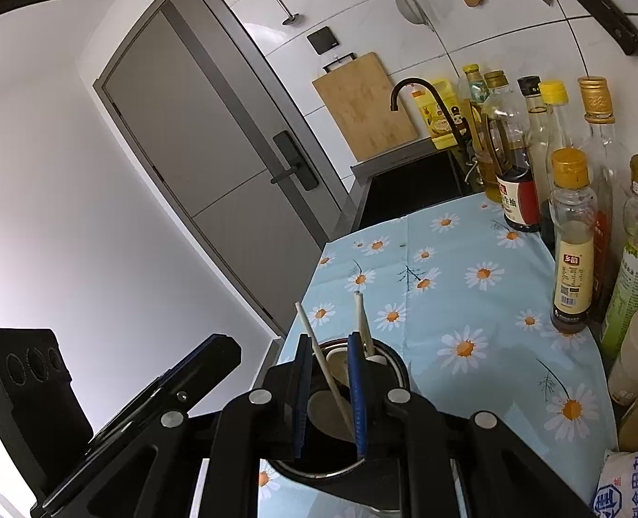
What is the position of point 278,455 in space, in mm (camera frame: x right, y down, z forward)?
(-12, 55, 65)

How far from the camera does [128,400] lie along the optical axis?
0.995 meters

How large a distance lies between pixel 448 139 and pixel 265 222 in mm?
930

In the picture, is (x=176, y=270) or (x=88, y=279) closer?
(x=88, y=279)

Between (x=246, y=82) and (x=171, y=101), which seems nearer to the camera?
(x=246, y=82)

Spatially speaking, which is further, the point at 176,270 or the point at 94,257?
the point at 176,270

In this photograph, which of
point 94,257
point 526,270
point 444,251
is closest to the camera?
point 526,270

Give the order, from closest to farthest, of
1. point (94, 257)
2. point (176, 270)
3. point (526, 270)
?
point (526, 270)
point (94, 257)
point (176, 270)

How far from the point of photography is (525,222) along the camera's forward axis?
37.1 centimetres

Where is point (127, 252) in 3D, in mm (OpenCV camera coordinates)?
(-982, -43, 1229)

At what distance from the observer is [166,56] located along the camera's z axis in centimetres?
93.9

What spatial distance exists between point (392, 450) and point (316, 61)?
3.666ft

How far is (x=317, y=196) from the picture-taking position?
1.242 meters

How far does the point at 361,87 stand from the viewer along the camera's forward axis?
880 millimetres

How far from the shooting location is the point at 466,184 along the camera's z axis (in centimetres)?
62.6

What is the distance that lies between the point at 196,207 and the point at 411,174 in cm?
111.7

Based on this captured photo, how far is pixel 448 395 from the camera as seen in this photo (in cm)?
26.5

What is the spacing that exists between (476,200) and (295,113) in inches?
31.03

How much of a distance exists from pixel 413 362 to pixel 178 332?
4.542 ft

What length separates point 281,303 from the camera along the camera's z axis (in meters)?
1.742

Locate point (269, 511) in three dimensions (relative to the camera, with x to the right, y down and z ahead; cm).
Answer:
(-6.3, 30.0, 23.7)

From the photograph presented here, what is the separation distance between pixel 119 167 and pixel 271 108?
94.4 centimetres

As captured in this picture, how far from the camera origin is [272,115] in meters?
1.055
